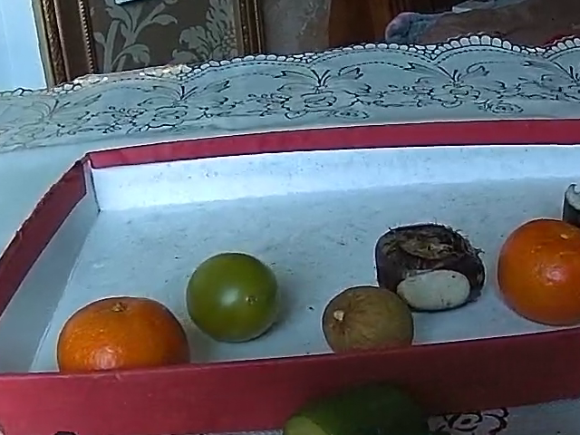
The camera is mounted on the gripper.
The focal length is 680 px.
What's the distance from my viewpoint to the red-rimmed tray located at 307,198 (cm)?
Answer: Along the camera's viewing axis, the red-rimmed tray located at 307,198 is 35.6 cm out.
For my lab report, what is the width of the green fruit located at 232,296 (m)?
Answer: Edge to edge, the green fruit located at 232,296 spans 0.033 m.
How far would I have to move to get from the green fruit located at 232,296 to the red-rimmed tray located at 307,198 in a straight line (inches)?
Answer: The actual distance between the green fruit located at 232,296 and the red-rimmed tray located at 307,198 is close to 5.3 in.
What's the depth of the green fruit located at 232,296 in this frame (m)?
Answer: Looking through the camera, the green fruit located at 232,296 is about 0.237 m away.
